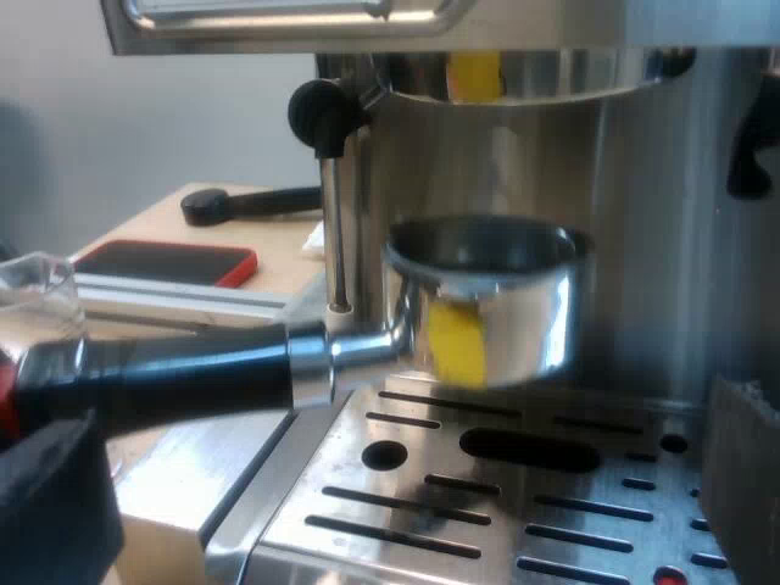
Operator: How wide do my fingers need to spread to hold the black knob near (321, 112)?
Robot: It measures about 2.7 centimeters.
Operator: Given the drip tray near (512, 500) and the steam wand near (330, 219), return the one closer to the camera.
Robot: Going with the drip tray.
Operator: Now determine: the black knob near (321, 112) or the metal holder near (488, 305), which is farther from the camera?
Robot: Farther: the black knob
